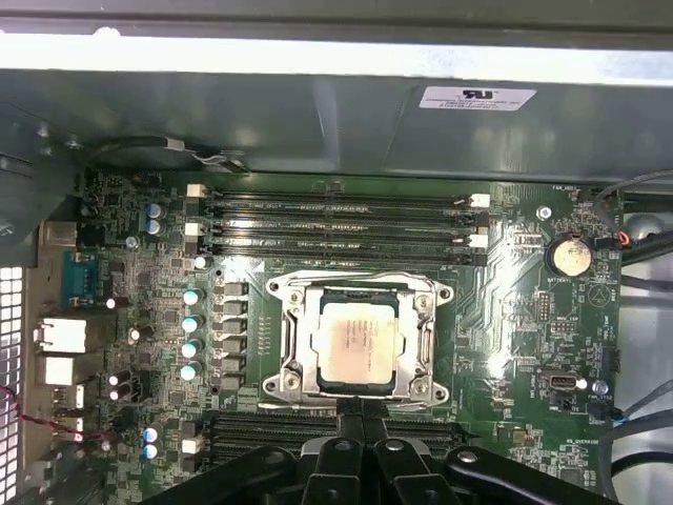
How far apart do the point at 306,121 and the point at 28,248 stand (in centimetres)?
15.8

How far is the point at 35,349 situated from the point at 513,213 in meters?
0.263

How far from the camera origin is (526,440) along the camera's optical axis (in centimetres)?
23.1

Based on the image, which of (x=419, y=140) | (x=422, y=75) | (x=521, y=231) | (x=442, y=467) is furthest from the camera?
(x=521, y=231)

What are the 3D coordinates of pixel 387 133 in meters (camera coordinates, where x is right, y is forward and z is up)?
(0.020, 0.160, 0.048)

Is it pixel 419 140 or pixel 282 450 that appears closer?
pixel 282 450

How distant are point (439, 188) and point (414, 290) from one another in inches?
2.28

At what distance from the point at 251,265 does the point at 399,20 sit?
17.3 centimetres

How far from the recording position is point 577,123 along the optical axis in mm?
137

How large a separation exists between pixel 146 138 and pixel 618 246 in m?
0.237

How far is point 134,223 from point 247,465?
0.178 metres

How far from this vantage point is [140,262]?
238 millimetres

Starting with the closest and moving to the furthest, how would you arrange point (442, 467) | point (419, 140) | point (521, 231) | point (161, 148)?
1. point (442, 467)
2. point (419, 140)
3. point (161, 148)
4. point (521, 231)

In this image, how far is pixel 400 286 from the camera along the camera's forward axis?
0.754 ft

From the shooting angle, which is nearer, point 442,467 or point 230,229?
point 442,467

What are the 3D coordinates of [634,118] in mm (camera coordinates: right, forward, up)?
(94, 129, 44)

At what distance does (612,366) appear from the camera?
227 millimetres

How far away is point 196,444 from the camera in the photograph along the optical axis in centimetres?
21.9

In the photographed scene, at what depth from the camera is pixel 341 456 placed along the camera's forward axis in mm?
106

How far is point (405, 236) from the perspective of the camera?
0.231 metres

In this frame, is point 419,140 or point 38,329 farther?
point 38,329

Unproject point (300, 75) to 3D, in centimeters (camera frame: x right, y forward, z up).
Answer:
(-0.8, 8.7, 3.8)

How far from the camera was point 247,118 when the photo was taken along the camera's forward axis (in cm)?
15.5
